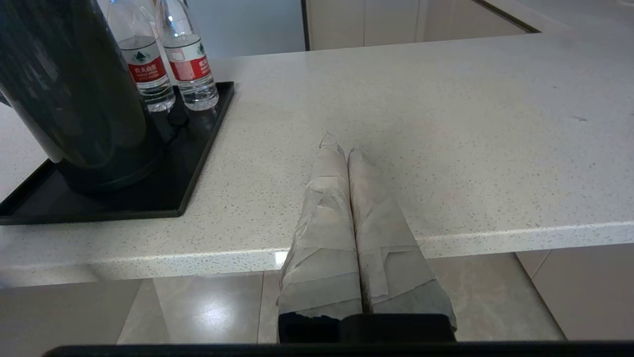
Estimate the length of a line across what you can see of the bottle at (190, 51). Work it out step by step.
Real size ≈ 6.3 cm
Edge pixels: (168, 60), (203, 47)
Size in pixels = √((203 − 168)² + (60 − 47)²) = 37 px
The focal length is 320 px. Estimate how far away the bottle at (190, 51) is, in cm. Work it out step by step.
Distance = focal length × real size ÷ size in pixels = 320 × 6.3 ÷ 37 = 54.5 cm
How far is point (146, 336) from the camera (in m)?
1.166
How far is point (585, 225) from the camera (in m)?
0.349
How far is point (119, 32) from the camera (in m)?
0.518
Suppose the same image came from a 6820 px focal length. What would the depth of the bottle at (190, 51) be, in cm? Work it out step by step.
Distance = focal length × real size ÷ size in pixels = 6820 × 6.3 ÷ 37 = 1161.2 cm
